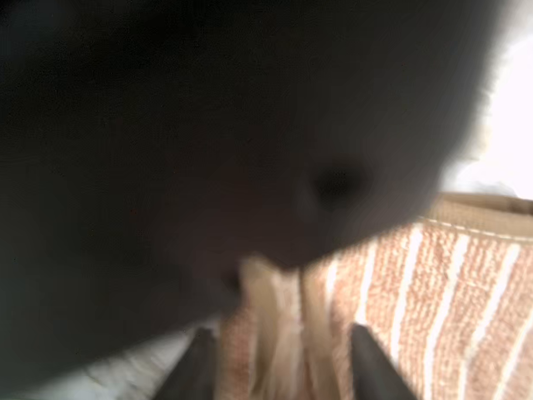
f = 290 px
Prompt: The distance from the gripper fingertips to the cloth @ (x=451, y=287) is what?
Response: 2 inches

